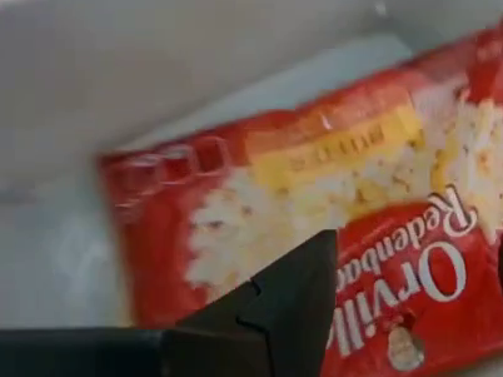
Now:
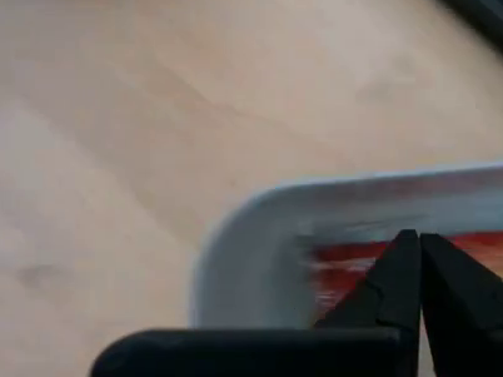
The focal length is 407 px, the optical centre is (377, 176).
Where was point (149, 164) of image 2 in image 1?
out of view
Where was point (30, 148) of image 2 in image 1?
out of view
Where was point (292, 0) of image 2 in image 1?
out of view
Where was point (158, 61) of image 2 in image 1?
out of view
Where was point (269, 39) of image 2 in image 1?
out of view
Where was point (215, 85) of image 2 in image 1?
out of view
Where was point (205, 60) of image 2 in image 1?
out of view
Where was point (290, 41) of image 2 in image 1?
out of view
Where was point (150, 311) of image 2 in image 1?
out of view
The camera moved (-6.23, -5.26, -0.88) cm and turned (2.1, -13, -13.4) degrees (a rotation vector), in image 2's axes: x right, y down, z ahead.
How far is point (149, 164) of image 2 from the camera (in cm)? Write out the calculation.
Match in image 1: out of view, so can't triangulate
Depth: about 16.1 cm
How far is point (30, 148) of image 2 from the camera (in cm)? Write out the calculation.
Match in image 1: out of view, so can't triangulate
Depth: about 15.4 cm
